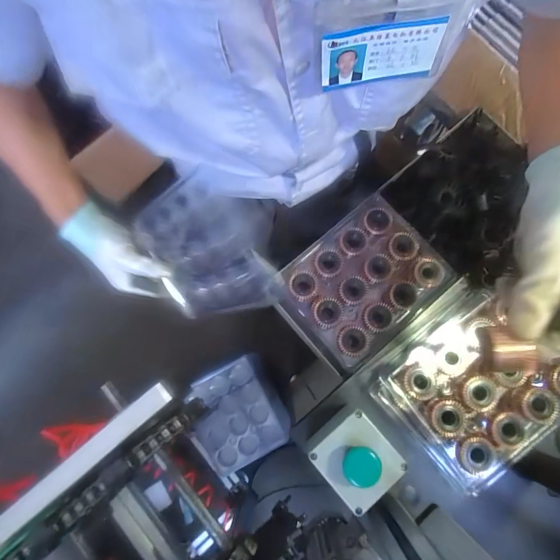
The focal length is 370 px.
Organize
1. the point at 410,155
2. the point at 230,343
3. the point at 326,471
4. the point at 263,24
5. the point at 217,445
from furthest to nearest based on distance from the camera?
the point at 230,343
the point at 410,155
the point at 217,445
the point at 326,471
the point at 263,24

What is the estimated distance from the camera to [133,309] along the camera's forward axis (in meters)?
1.550

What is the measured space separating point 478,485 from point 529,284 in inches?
9.80

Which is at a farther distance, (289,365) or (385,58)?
(289,365)

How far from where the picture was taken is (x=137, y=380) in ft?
4.875

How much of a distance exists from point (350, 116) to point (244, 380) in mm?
548

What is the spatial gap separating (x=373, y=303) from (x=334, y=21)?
30.6 cm

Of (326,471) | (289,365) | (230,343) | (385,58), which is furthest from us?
(230,343)

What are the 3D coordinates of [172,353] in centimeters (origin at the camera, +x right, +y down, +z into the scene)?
(-45.7, 31.8, 156.2)

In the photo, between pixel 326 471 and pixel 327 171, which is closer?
pixel 326 471

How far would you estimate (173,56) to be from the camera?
0.275m

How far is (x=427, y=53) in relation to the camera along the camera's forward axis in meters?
0.283

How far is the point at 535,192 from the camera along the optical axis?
0.958 ft

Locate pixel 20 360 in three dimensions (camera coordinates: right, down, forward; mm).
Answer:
(-949, 296, 1343)

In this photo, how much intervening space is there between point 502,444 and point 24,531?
20.10 inches

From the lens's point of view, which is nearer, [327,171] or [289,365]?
[327,171]

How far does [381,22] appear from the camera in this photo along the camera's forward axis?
0.853 ft

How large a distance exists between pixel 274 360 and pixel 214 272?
108.2 centimetres

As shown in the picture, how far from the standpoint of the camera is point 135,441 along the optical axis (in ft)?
1.325

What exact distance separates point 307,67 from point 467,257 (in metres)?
0.316

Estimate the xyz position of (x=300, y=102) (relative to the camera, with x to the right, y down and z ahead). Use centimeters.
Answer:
(1.9, -16.3, 34.1)

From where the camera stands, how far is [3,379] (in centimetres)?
131.9

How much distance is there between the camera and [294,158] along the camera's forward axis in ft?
1.373
